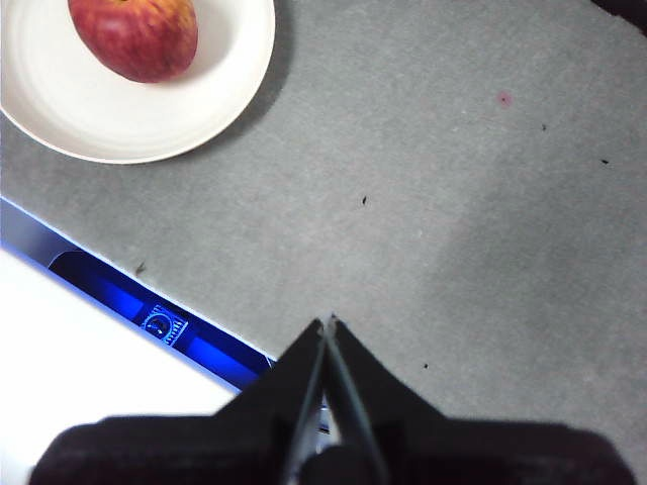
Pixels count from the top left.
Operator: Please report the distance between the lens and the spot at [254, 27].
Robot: 330 mm.
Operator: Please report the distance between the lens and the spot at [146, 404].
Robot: 308 mm.
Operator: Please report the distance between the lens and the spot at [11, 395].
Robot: 301 mm.
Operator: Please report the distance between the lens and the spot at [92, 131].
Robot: 320 mm.
